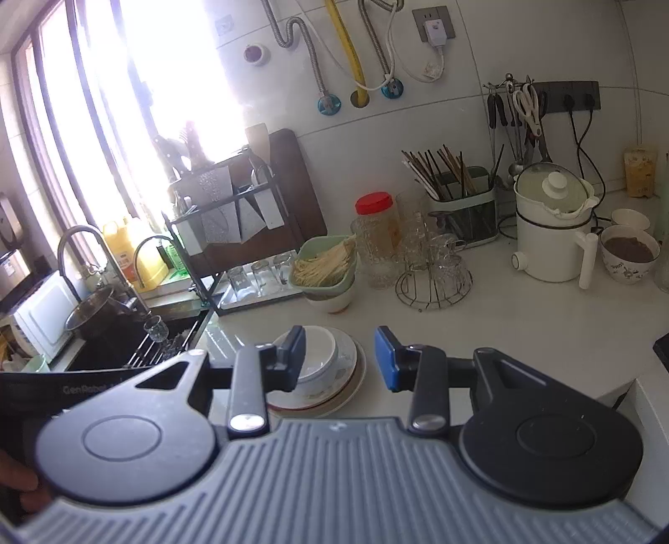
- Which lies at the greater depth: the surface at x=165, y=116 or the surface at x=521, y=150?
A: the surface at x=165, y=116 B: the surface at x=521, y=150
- A
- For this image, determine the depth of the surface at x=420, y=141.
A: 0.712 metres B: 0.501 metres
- A
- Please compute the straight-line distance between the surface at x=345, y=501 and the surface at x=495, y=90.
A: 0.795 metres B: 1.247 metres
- A
